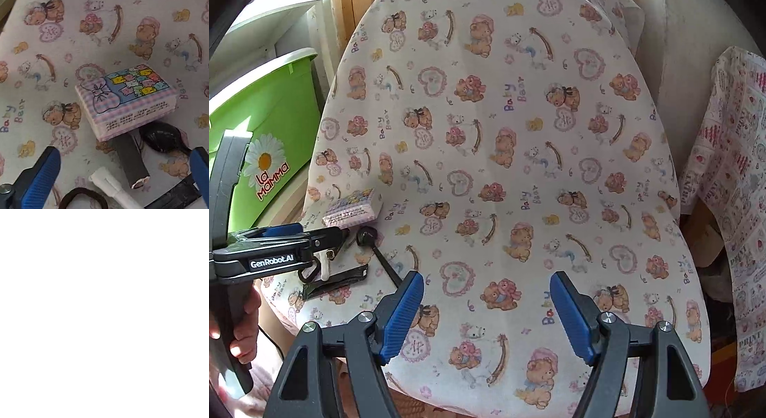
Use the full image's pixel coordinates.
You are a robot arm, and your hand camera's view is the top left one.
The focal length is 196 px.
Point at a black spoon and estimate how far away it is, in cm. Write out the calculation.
Pixel: (162, 136)
Opposite edges: (163, 153), (166, 122)
Size in the image = √((166 − 163)² + (153 − 122)²) = 31 px
Real size ≈ 2.8 cm
Distance = focal length × real size / size in the image = 196 × 2.8 / 31 = 17.7 cm
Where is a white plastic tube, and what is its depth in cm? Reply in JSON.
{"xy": [119, 194], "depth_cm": 13.2}
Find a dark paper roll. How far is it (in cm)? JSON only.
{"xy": [132, 161], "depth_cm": 14.1}
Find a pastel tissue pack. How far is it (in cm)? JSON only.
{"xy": [126, 100], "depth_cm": 15.0}
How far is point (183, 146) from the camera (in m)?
0.166
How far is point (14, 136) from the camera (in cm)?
16.1
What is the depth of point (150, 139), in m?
0.168
